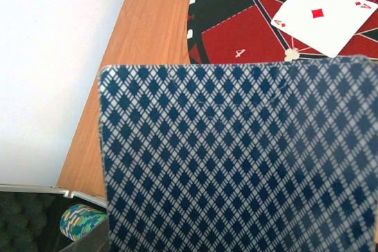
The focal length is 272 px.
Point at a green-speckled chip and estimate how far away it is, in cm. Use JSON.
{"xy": [80, 218], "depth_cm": 30.2}
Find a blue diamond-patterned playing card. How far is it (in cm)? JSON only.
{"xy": [243, 170], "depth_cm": 5.9}
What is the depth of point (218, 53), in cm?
32.6
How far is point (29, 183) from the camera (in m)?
0.409
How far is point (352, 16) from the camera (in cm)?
24.9
